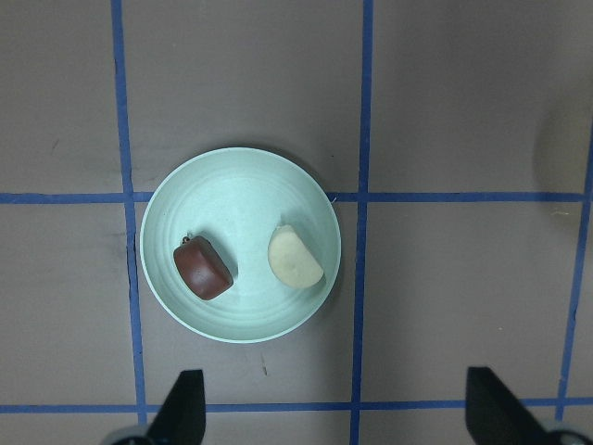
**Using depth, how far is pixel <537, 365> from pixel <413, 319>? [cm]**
Looks like 15.8 cm.

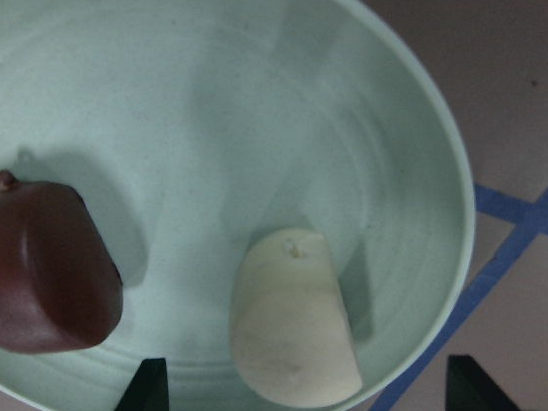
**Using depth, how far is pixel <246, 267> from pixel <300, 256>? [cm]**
Looks like 2.2 cm.

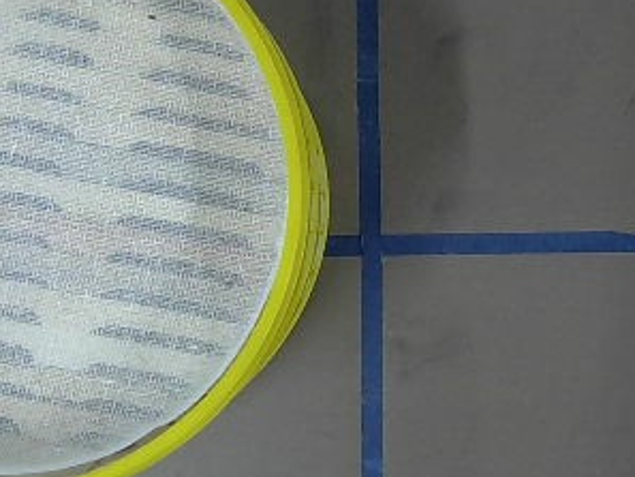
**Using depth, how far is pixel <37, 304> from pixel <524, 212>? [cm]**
Looks like 21.8 cm.

